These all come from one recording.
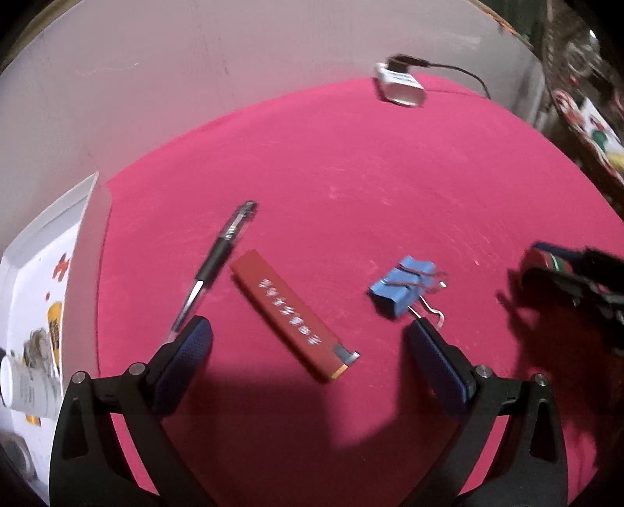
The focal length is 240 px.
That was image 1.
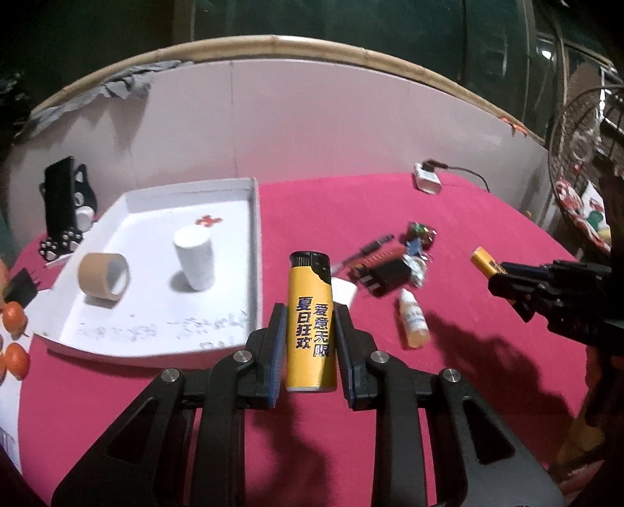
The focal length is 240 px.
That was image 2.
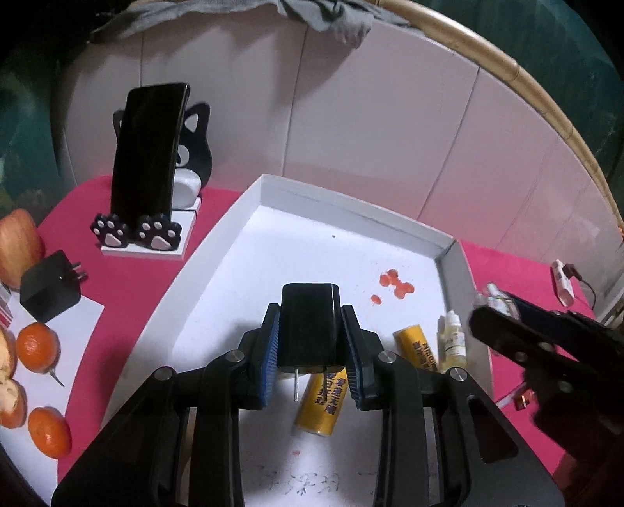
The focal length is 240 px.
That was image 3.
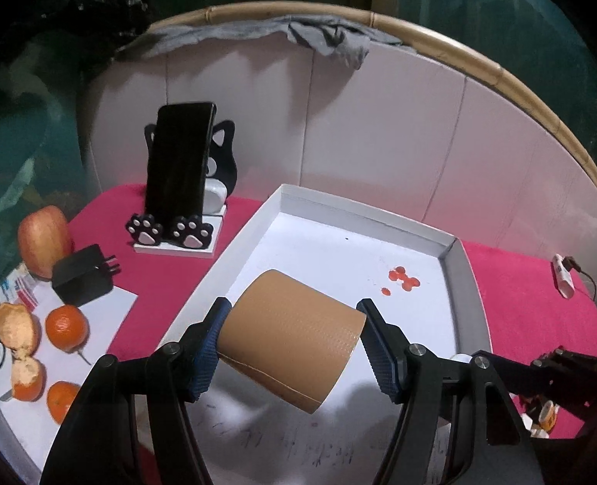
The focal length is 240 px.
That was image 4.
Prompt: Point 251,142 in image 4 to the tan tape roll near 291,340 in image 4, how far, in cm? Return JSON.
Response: {"result_cm": 26.8}

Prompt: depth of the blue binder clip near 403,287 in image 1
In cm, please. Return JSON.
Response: {"result_cm": 11.0}

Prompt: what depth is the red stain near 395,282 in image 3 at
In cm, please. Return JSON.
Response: {"result_cm": 23.6}

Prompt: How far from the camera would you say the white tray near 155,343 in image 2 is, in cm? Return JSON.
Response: {"result_cm": 17.1}

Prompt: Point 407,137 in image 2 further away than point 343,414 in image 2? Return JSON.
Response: {"result": true}

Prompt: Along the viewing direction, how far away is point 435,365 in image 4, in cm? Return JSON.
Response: {"result_cm": 6.2}

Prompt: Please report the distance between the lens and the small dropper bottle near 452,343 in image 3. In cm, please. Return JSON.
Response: {"result_cm": 17.7}

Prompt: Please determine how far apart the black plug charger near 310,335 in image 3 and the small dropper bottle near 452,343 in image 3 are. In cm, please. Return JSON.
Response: {"result_cm": 15.6}

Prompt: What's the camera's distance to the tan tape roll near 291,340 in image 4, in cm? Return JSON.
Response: {"result_cm": 7.8}

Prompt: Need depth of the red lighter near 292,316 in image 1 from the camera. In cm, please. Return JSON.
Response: {"result_cm": 10.4}

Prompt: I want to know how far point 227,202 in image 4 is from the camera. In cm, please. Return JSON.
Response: {"result_cm": 32.0}

